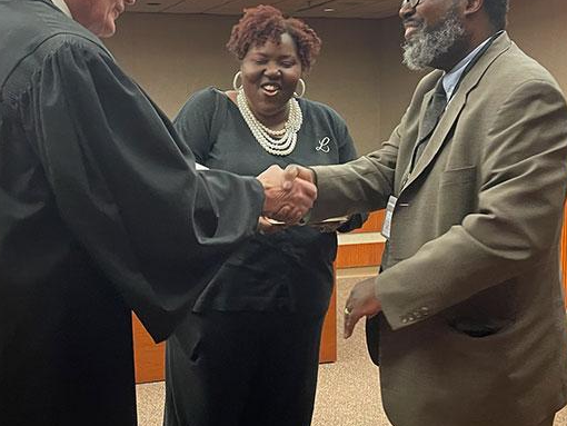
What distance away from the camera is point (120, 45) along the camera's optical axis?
11.2 meters

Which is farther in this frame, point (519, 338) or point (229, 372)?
point (229, 372)

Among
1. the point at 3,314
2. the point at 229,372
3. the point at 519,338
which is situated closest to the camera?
the point at 3,314

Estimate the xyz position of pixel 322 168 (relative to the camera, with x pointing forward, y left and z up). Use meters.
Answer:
(2.06, -0.10, 0.11)

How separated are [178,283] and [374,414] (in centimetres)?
260

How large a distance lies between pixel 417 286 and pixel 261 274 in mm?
701

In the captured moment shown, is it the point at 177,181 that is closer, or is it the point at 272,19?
the point at 177,181

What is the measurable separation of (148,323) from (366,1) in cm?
1010

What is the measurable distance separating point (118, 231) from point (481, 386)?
2.44 ft

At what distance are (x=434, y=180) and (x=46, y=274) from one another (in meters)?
0.78

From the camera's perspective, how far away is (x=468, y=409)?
1597mm

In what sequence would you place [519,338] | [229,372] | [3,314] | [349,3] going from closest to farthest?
[3,314]
[519,338]
[229,372]
[349,3]

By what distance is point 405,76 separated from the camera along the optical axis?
12443mm

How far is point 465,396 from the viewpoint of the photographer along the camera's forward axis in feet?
5.23

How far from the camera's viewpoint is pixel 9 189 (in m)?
1.36

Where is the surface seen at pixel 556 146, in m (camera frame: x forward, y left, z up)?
(1.58, -0.51, 0.12)

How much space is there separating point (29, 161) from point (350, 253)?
19.5 ft

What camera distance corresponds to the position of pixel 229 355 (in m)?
2.16

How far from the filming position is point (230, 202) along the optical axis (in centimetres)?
158

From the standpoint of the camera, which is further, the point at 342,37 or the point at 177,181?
the point at 342,37

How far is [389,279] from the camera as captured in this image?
1.57 meters

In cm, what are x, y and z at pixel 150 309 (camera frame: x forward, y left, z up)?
(142, 23, -17)

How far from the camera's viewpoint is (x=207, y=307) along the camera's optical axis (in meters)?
2.15
